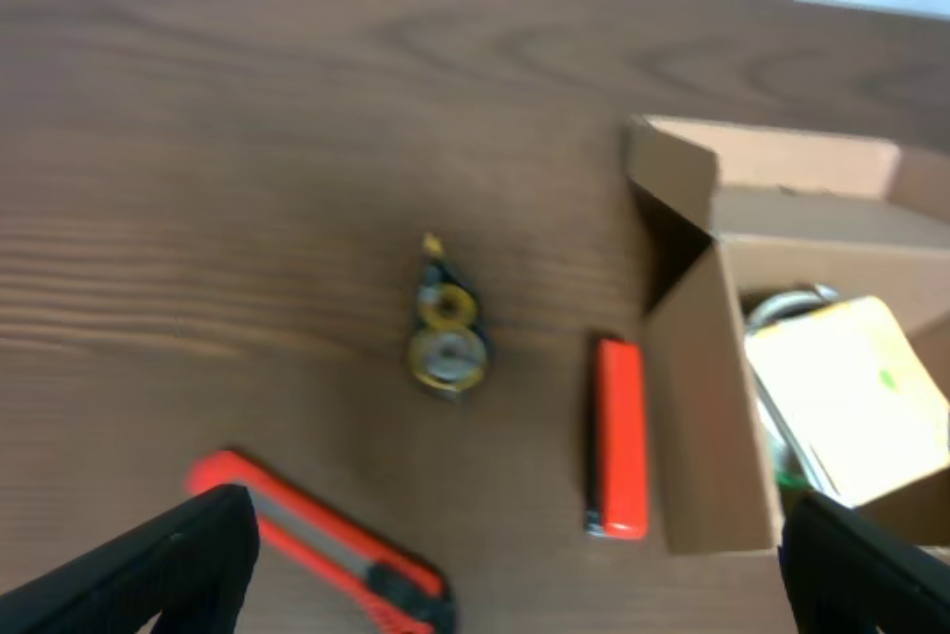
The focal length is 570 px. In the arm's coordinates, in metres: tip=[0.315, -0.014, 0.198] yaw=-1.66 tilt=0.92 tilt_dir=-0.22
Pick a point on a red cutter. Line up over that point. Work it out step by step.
Red cutter: at (400, 590)
Spot straight below the gripper: (445, 569)
Gap right in the image ≈ -0.021 m
Gap up in the image ≈ -0.010 m
Image right, in the arm's axes = (cos(yaw), sin(yaw)) = (cos(-1.66), sin(-1.66)) = (-0.089, -0.996)
Image up, in the arm's axes = (-sin(yaw), cos(yaw)) = (0.996, -0.089)
Move = gap right × image right + gap up × image up = -0.021 × (-0.089, -0.996) + (-0.010) × (0.996, -0.089) = (-0.008, 0.022) m
New position = tip + move = (0.315, -0.014) + (-0.008, 0.022) = (0.307, 0.008) m
Length of the move = √((-0.008)² + 0.022²) = 0.023 m
Already lined up (within 0.02 m)? 0.023 ≥ 0.02, so no
